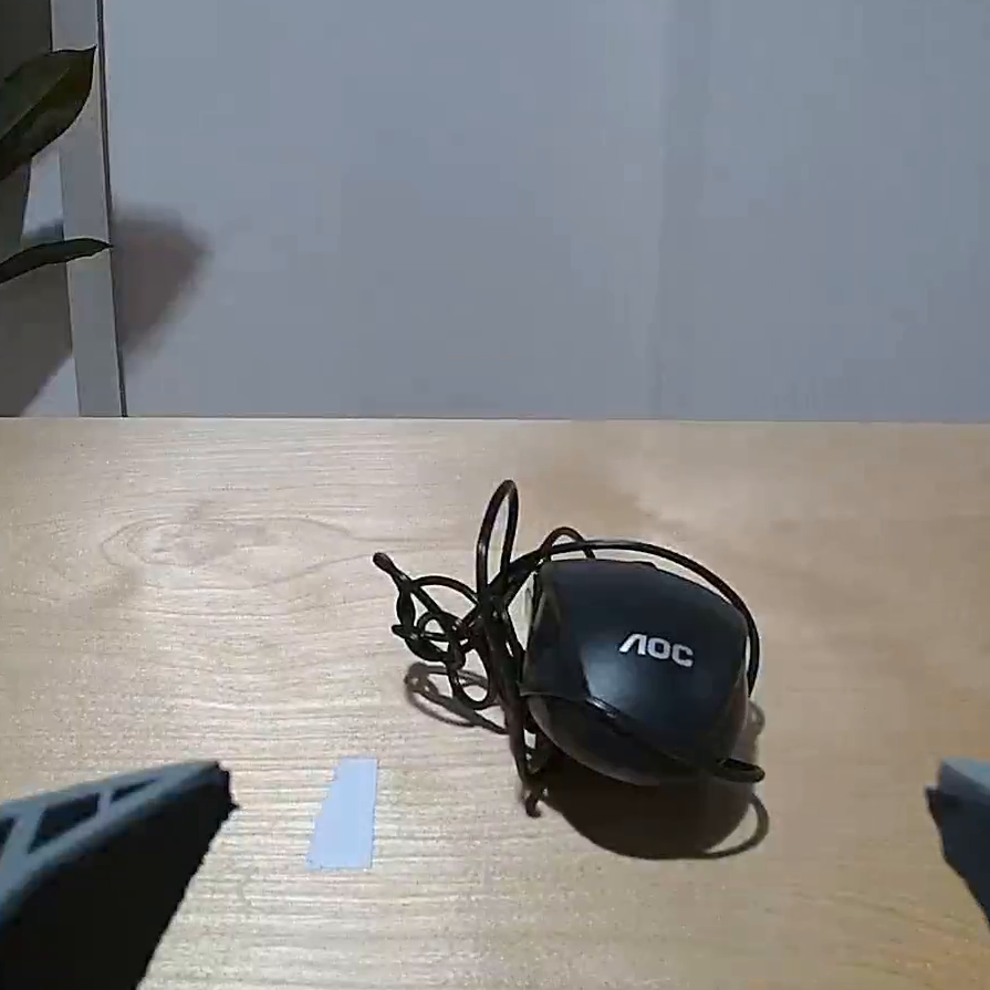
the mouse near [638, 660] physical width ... 55 mm
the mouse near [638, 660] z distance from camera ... 242 mm
